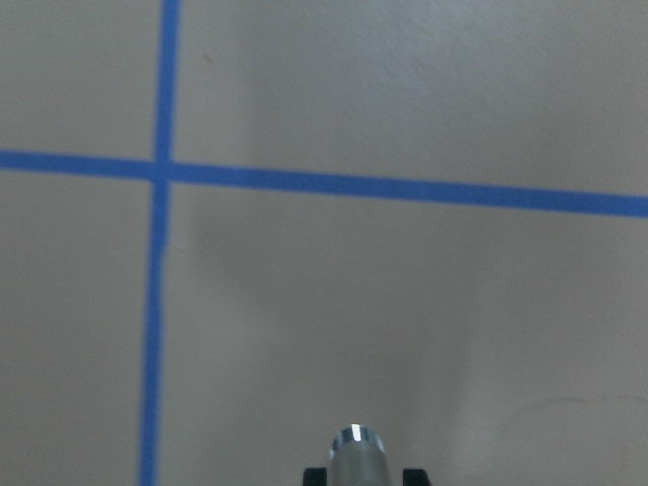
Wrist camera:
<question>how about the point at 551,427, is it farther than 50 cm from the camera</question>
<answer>No</answer>
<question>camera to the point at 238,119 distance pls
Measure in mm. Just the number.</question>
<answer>244</answer>
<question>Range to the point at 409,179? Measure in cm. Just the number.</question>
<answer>23.8</answer>
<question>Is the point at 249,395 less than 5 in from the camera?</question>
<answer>No</answer>
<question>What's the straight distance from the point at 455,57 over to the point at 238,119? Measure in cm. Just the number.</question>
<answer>11.5</answer>
